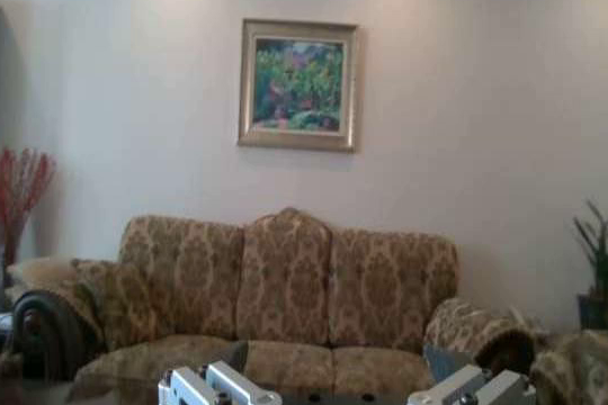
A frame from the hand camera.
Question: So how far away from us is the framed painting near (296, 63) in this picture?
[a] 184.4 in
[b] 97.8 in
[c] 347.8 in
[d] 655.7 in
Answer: b

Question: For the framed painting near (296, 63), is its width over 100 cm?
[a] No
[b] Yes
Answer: a

